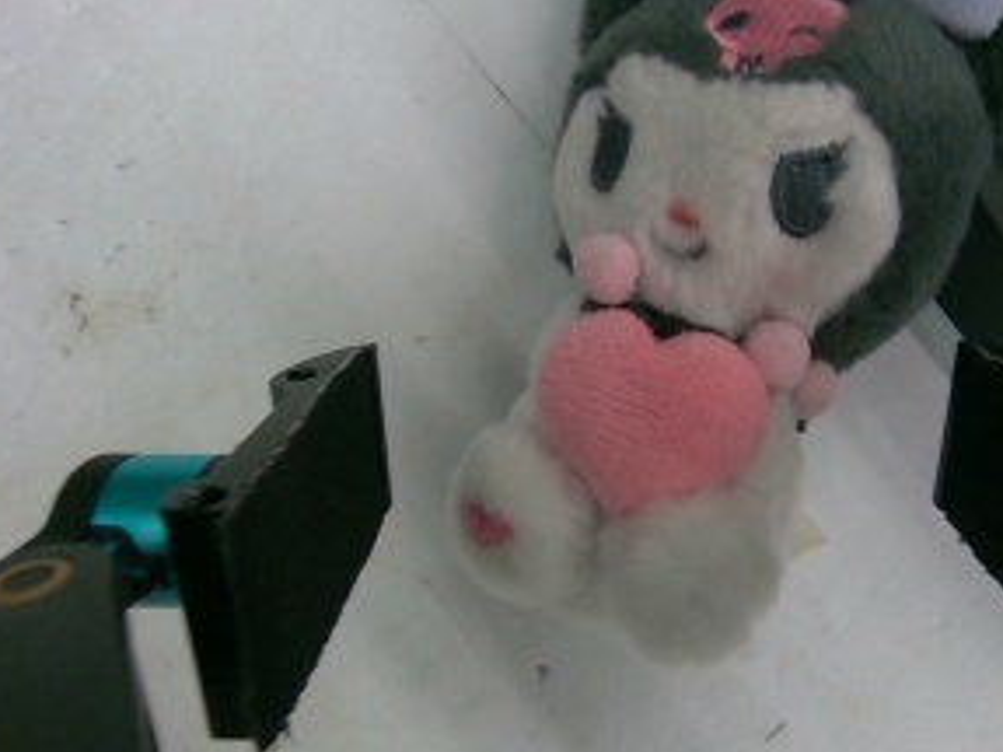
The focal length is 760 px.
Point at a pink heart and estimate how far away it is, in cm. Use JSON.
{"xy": [651, 403], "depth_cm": 9.2}
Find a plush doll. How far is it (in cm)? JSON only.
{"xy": [816, 75], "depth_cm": 9.4}
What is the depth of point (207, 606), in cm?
5.7
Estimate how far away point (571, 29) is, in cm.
15.0
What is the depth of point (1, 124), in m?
0.144
